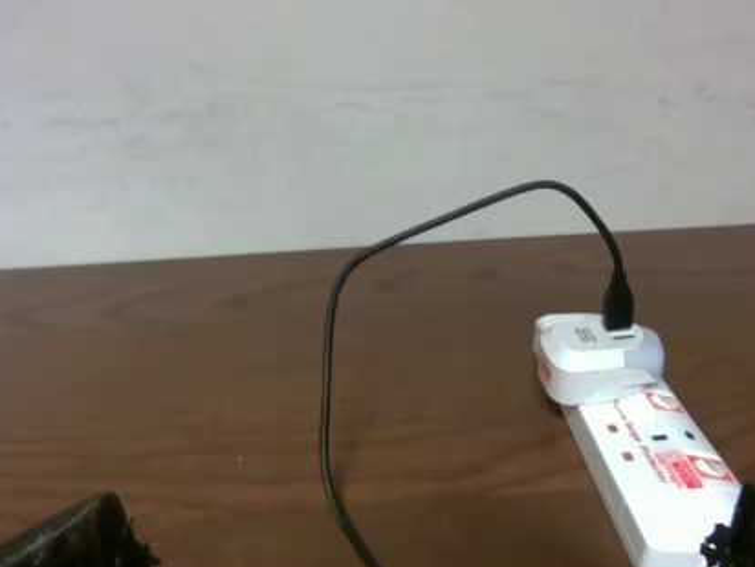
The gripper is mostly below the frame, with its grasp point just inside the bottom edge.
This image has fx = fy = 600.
Measured sideways from the fingers, the position of the socket at (655, 466) is 12.1cm right.
The distance from the fingertips to the charger at (585, 362) is 26.6cm.
Relative to the camera, the socket at (655, 466) sits at a depth of 30.5cm.
